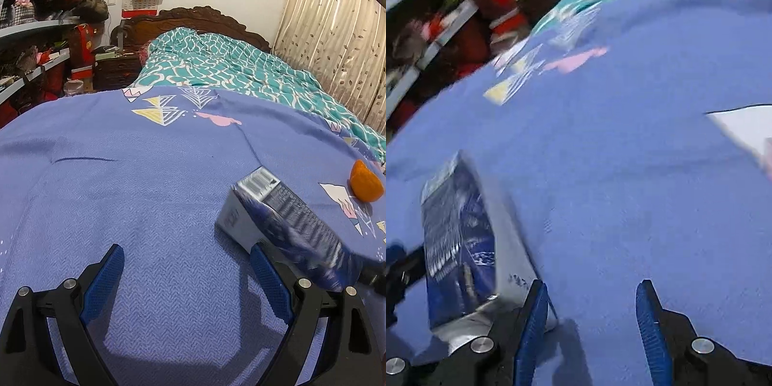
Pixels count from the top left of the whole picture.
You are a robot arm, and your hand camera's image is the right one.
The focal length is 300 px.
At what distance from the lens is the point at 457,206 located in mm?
149

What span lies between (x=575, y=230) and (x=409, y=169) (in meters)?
0.307

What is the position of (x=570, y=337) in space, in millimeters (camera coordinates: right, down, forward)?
(-5, 70, 134)

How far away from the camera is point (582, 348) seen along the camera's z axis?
0.128m

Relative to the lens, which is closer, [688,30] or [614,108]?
[614,108]

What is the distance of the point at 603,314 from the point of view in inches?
5.27

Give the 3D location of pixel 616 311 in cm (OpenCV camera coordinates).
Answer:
(1.7, 5.6, 13.2)

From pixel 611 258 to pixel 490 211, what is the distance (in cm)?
6.8

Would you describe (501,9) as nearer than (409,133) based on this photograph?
No

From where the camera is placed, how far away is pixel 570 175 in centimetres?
20.3

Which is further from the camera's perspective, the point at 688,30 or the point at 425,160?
the point at 425,160

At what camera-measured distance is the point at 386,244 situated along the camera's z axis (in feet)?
0.917

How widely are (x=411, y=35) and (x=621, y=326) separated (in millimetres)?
1524

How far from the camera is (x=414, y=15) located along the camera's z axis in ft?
3.919

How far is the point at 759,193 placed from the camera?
133mm

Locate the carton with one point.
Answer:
(463, 243)

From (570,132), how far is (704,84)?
4.42 inches

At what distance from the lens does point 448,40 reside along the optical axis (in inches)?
51.18
